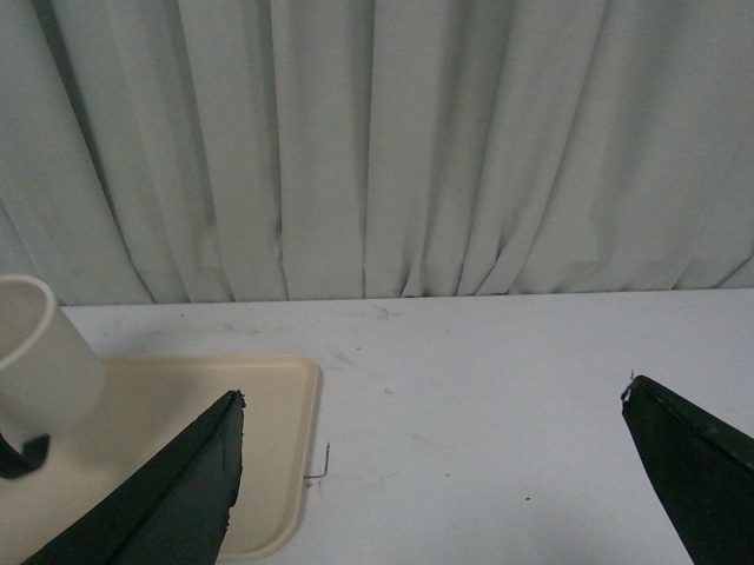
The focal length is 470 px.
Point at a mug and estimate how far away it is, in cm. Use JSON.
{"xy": [35, 366], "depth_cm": 28.8}
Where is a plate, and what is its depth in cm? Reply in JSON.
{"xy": [277, 406], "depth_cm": 46.1}
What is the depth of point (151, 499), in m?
0.068
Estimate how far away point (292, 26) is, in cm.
40.8
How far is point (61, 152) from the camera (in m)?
0.476
